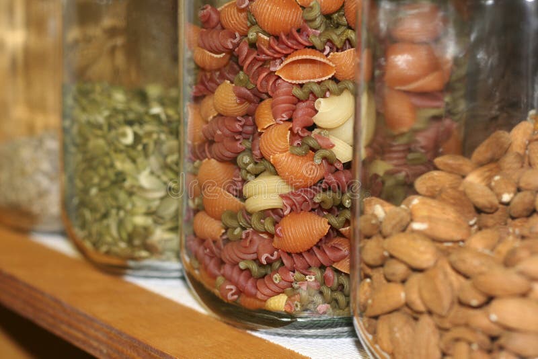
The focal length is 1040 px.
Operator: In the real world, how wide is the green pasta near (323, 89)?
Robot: about 8 mm
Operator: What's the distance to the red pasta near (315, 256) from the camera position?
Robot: about 513 mm
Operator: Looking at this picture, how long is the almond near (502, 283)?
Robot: about 23 mm
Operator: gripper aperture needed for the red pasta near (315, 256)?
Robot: about 10 mm
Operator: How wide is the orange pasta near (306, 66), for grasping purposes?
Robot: about 16 mm
